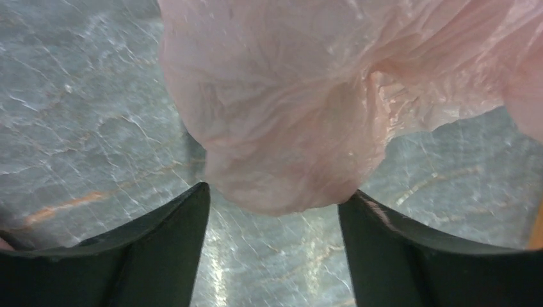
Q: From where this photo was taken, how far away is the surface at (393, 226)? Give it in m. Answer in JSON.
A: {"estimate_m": 0.087}
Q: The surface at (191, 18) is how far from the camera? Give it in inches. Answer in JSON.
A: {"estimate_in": 4.8}
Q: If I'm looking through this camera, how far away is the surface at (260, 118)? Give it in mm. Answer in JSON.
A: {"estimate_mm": 120}
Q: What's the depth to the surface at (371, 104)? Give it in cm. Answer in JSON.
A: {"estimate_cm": 12.6}
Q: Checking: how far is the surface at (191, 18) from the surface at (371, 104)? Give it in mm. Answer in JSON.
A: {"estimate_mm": 89}
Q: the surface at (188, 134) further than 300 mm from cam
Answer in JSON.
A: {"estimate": false}
